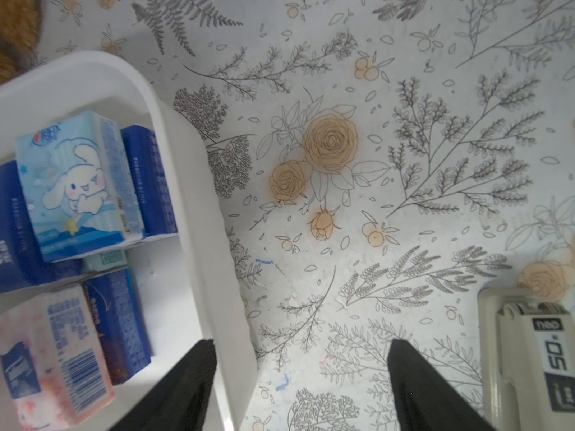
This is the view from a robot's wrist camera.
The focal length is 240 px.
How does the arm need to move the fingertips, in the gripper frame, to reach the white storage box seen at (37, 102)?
15.8 centimetres left / 8.0 centimetres up / 9.1 centimetres forward
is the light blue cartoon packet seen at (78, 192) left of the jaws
Yes
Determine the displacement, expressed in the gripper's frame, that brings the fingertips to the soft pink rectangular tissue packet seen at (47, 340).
14.6 centimetres left / 3.4 centimetres down / 3.0 centimetres forward
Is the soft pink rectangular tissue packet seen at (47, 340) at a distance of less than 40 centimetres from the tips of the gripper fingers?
Yes
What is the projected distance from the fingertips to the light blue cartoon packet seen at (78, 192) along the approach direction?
6.0 centimetres
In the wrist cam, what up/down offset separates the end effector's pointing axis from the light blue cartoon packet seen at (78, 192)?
3.9 centimetres up
